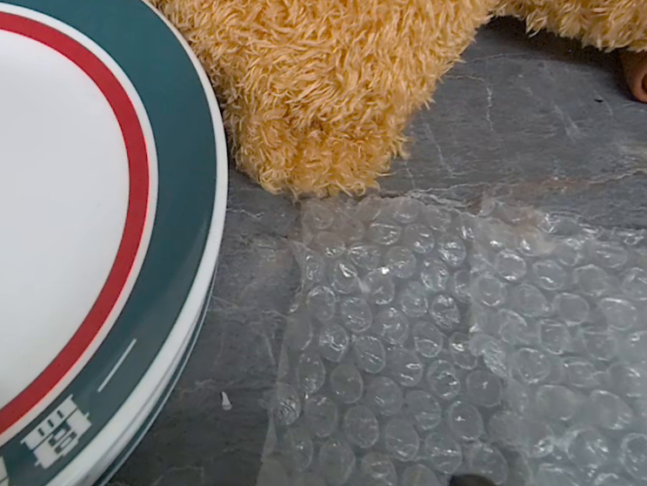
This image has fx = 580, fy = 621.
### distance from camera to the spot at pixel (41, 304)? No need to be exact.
About 15 centimeters

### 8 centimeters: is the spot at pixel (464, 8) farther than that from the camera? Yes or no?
Yes

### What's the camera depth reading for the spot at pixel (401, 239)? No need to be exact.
About 19 centimeters

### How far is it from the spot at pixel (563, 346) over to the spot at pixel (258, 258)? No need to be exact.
About 8 centimeters

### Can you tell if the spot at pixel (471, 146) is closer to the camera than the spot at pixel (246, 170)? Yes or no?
No

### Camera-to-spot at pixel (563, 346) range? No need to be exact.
About 18 centimeters

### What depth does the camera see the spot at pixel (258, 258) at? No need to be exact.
About 18 centimeters

